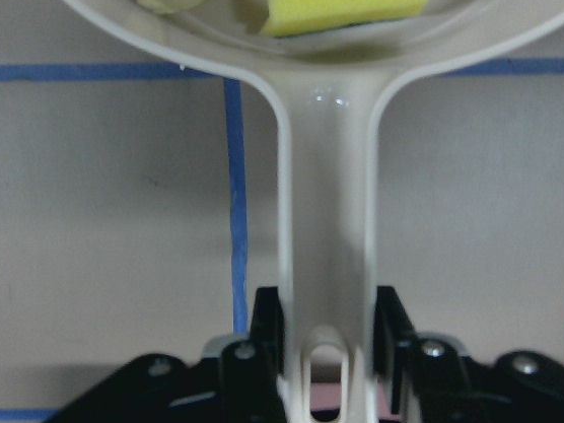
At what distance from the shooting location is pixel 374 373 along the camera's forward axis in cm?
14.8

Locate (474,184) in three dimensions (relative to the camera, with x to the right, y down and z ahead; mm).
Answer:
(126, -18, 305)

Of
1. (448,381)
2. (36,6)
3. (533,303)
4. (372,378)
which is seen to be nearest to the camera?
(448,381)

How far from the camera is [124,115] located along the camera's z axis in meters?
0.301

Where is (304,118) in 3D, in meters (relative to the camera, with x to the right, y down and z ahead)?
(0.007, -0.030, 0.152)

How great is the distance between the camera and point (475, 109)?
11.75 inches

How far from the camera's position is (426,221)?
308 mm

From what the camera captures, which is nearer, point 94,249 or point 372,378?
point 372,378

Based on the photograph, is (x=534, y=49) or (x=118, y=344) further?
(x=118, y=344)

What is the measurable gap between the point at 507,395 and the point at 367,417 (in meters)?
0.061

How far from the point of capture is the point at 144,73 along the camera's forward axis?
0.974 feet

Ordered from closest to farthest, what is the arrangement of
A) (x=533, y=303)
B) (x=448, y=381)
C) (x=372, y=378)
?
(x=448, y=381) → (x=372, y=378) → (x=533, y=303)

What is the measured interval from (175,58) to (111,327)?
233 millimetres

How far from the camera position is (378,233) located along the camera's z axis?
0.310 metres

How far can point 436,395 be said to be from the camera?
0.091 m

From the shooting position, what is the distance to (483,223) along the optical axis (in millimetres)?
309

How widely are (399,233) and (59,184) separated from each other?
22.5cm

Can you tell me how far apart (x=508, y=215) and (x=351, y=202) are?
20.2cm

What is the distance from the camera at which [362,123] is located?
0.488 feet

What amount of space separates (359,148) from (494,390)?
0.259 ft

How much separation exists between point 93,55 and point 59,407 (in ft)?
0.804

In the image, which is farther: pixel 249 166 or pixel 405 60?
pixel 249 166

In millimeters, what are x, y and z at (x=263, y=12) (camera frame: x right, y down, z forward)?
(-8, -80, 189)
